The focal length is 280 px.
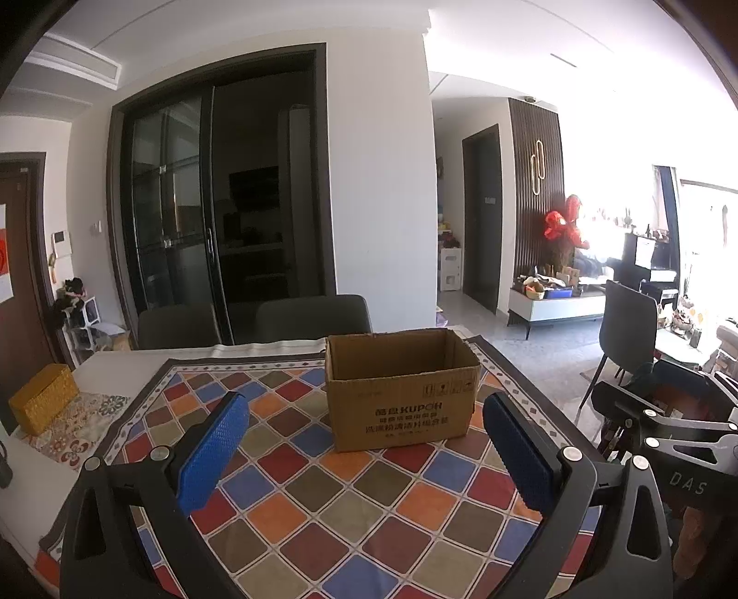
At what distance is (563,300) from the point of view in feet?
7.163

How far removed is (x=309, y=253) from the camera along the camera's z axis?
168.2 centimetres

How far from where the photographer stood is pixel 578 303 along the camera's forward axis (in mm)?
2232

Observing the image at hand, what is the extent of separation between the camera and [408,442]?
1.424 ft

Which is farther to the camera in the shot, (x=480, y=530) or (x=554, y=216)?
(x=554, y=216)

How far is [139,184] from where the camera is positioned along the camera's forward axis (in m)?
1.310

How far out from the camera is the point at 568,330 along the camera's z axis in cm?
239.2

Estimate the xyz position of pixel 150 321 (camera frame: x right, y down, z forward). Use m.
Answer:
(-0.831, 0.030, 0.864)

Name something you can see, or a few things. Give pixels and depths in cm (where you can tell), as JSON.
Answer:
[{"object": "open cardboard box", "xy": [400, 406], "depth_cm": 40.1}, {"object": "yellow basket", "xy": [43, 403]}, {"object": "checkered tablecloth", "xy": [351, 516], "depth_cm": 31.5}]

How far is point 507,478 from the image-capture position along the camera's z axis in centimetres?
34.6

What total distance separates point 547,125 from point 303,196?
100.32 inches

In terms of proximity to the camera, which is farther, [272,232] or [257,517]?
[272,232]

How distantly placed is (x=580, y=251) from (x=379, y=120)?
2.524m

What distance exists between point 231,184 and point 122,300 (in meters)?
1.128

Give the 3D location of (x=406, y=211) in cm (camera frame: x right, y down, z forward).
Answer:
(22.7, -56.8, 149.9)

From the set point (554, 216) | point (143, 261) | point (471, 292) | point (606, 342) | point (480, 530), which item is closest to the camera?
point (480, 530)

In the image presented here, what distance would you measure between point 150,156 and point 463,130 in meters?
3.391

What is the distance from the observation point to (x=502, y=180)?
241.7cm
